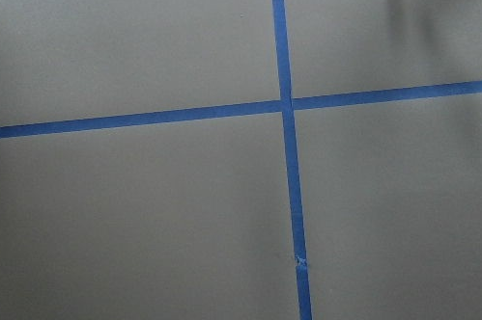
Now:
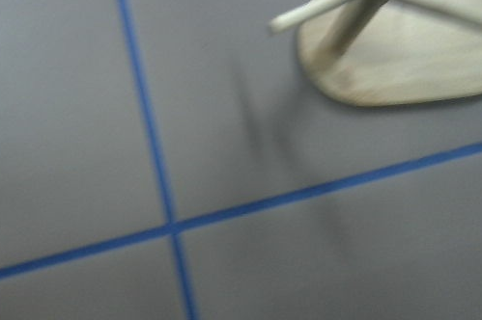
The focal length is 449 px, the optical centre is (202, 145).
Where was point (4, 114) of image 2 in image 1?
out of view
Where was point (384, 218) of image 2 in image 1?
out of view
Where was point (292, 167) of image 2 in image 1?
[434, 58]
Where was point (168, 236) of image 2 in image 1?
[280, 112]
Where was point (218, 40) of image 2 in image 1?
out of view
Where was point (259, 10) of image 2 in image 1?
out of view
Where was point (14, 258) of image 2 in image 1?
[111, 112]
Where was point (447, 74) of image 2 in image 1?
out of view
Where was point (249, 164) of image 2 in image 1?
[385, 47]
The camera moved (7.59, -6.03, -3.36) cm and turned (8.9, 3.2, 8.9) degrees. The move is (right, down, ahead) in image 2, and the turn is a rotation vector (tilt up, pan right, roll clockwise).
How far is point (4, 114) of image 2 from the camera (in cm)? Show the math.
Match in image 1: out of view, so can't triangulate
Estimated depth ≈ 43.9 cm
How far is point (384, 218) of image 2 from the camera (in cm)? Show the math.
Match in image 1: out of view, so can't triangulate
Estimated depth ≈ 40.8 cm
